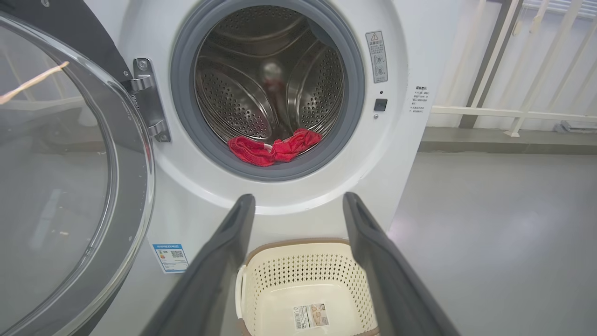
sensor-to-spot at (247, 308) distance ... 44.3 centimeters
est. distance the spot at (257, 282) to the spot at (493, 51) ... 160.2 centimeters
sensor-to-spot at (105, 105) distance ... 22.7 centimeters
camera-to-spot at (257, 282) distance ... 51.3 centimeters
